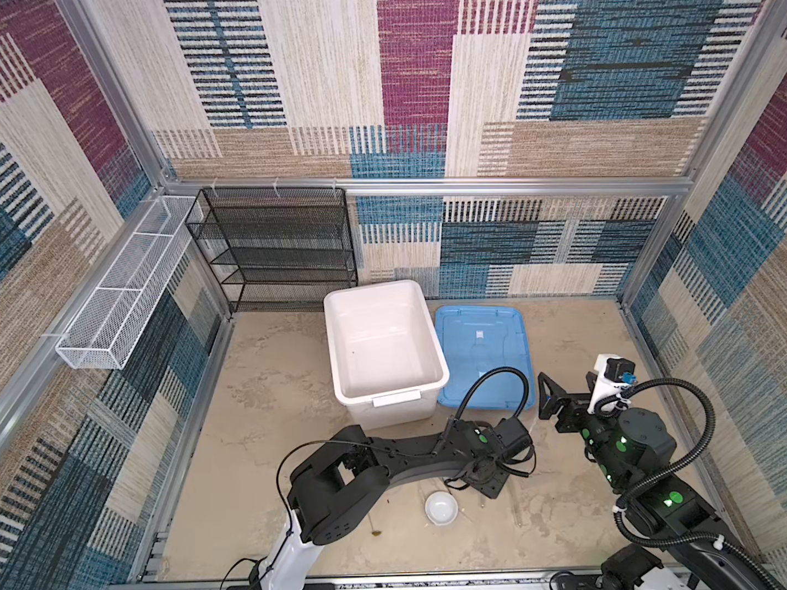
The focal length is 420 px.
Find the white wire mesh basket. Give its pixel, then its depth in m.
(156, 238), 0.897 m
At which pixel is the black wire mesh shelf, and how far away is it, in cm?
(267, 249), 112.3 cm
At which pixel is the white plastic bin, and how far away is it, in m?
(389, 369), 1.070 m
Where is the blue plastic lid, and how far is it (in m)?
(470, 342), 1.139 m
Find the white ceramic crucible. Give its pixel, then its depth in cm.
(441, 507), 84.4 cm
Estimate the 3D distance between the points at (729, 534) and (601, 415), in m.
0.199
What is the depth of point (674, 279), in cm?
106.5
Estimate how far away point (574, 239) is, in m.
1.138
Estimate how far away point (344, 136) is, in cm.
89.7
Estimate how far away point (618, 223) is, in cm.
109.8
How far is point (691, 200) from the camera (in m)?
0.997
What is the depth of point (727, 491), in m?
0.896
